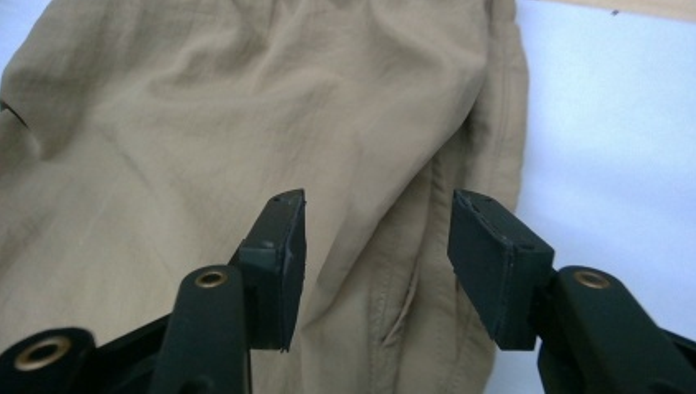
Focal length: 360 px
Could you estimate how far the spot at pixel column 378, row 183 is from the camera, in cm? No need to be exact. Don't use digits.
Nine centimetres.
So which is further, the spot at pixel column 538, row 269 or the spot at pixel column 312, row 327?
The spot at pixel column 312, row 327.
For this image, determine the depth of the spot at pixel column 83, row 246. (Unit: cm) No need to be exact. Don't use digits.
Fourteen centimetres.
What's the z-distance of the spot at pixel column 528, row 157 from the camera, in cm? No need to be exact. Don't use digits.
Sixteen centimetres.
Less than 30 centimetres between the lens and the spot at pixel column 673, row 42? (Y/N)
Y.
